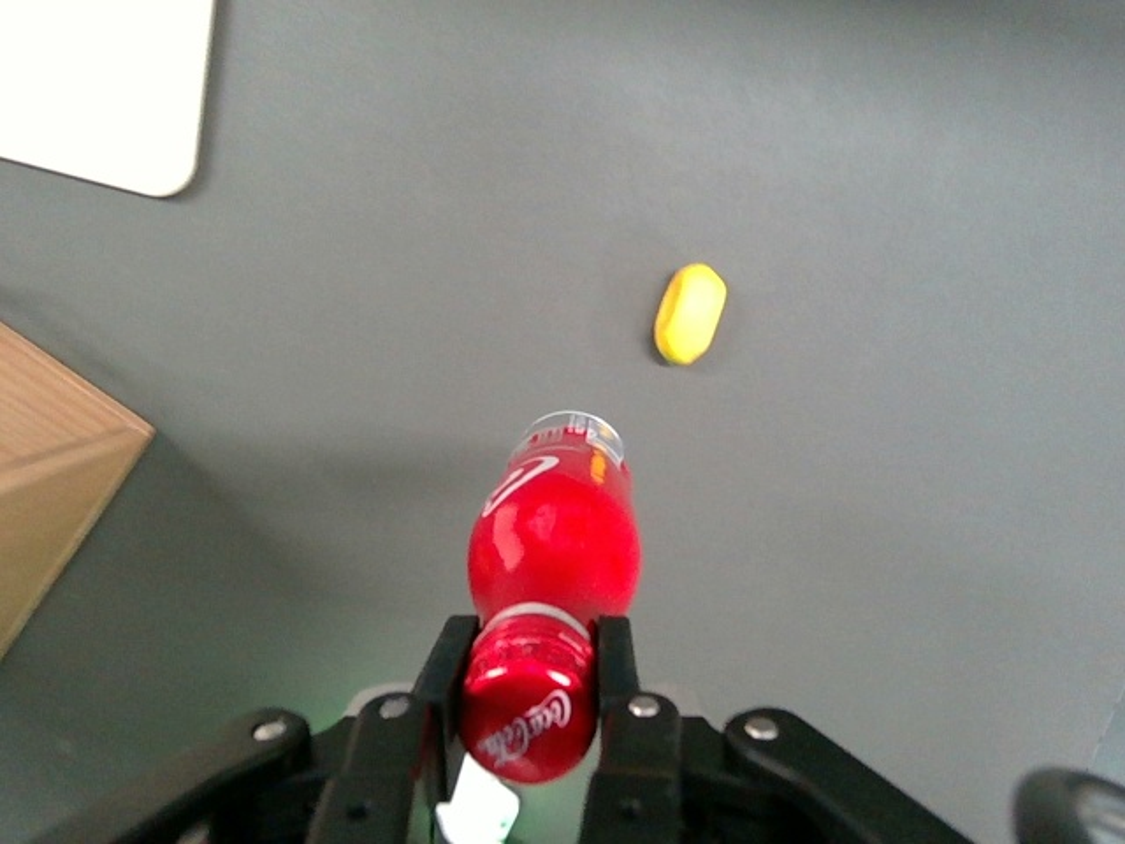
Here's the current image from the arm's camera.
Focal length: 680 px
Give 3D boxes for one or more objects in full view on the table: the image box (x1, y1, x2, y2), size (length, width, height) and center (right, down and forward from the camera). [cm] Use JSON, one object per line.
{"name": "yellow oblong object", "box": [654, 264, 726, 366], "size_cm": [8.2, 4.9, 4.1], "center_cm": [10.6, -9.2, 57.7]}

